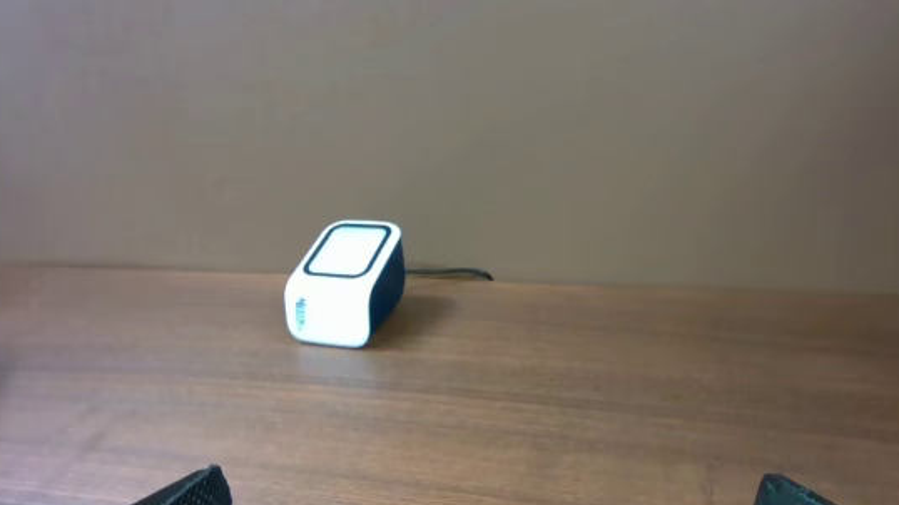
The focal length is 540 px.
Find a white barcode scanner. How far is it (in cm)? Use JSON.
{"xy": [346, 281], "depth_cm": 50.1}
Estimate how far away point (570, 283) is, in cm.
62.3
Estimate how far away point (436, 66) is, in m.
0.548
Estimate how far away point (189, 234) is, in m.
0.695
